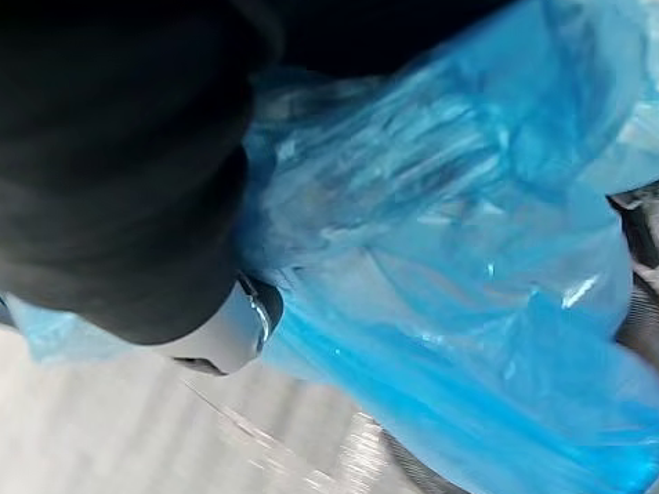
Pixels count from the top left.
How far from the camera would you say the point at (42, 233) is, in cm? approx. 6 centimeters
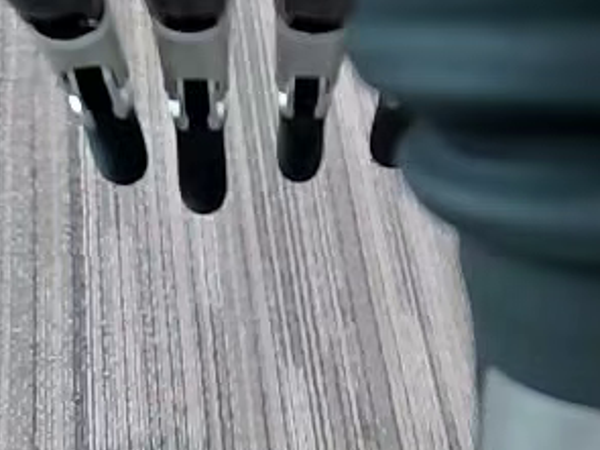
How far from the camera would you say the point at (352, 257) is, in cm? approx. 54 centimeters
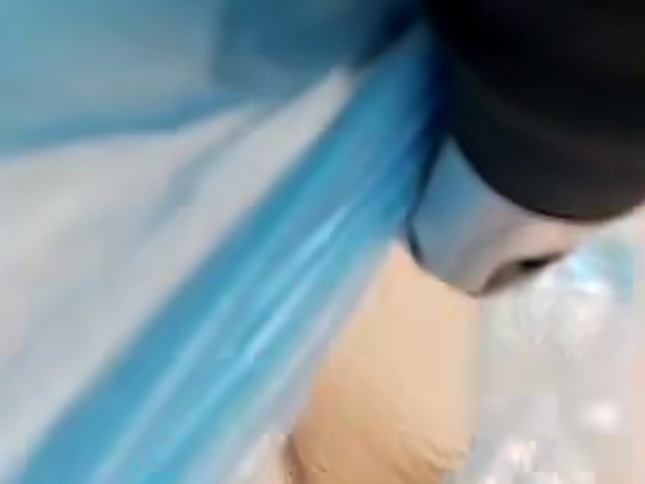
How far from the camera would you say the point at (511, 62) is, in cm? approx. 6 centimeters
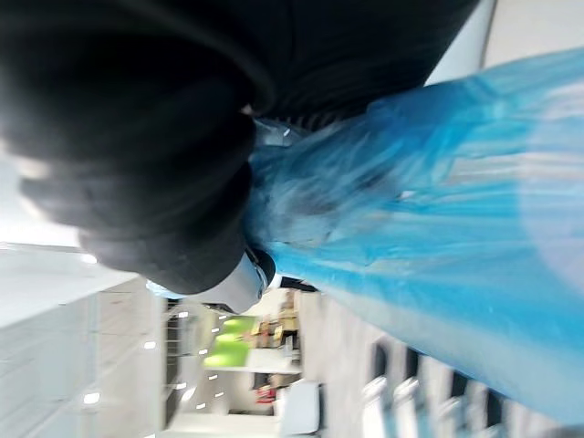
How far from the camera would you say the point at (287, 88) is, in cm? approx. 7 centimeters
